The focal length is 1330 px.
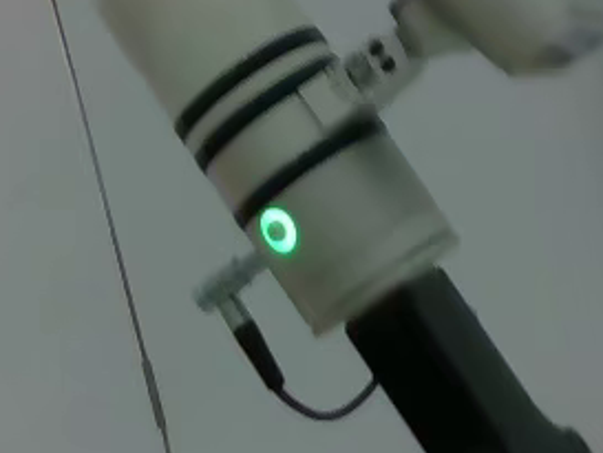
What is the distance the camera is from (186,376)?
0.804 m

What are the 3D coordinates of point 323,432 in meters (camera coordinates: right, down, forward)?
(0.014, 0.127, 0.819)

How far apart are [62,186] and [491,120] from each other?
271 millimetres

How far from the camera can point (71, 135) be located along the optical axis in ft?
2.631

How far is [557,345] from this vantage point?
0.853m

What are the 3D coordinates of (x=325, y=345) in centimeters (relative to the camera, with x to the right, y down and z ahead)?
(1.5, 7.4, 82.4)

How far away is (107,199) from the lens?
80.3 cm

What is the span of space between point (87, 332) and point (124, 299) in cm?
3.0

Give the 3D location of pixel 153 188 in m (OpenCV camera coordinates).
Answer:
(-0.089, -0.023, 0.807)

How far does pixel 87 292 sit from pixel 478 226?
0.813 feet

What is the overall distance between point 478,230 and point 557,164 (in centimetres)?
6.7

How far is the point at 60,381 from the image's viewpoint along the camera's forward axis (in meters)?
0.791

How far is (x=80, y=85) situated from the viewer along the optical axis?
0.804 meters

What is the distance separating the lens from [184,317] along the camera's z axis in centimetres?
80.6

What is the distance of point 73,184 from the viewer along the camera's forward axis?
800 millimetres

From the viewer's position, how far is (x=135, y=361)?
801 mm
